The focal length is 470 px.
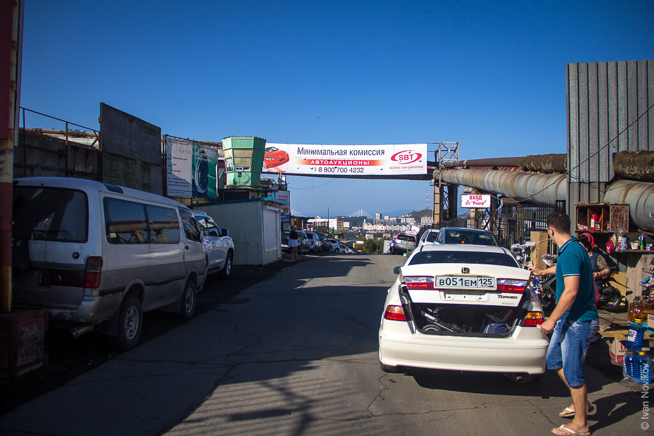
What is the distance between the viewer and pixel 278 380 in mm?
5238

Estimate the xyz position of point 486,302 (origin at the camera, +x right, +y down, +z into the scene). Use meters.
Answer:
(1.68, 0.89, 4.89)

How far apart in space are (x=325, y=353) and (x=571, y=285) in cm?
344

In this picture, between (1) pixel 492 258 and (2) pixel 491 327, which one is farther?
(1) pixel 492 258

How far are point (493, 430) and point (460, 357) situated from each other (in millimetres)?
734

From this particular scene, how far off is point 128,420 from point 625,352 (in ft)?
17.4

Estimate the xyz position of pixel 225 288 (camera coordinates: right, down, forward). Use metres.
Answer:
(-2.71, 1.88, 12.51)

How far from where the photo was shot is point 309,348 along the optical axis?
6.55m

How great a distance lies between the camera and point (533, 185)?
1631cm

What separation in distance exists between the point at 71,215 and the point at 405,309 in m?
4.05

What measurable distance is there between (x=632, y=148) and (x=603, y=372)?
24.7 ft

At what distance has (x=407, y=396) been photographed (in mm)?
4836

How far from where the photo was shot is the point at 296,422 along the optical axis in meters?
4.12

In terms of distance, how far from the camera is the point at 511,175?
19547 millimetres

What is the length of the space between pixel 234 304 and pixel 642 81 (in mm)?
11073

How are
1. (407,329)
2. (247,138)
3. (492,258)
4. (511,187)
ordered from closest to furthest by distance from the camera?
(407,329) → (492,258) → (511,187) → (247,138)

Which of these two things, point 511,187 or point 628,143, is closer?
point 628,143

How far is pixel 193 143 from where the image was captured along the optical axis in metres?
21.9

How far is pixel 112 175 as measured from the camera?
1569cm

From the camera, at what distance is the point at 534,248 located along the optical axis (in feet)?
43.4

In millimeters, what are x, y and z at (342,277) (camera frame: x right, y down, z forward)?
(492, 1946, 15312)

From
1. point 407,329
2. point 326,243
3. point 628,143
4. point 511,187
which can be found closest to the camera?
point 407,329

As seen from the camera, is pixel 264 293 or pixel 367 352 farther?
pixel 264 293
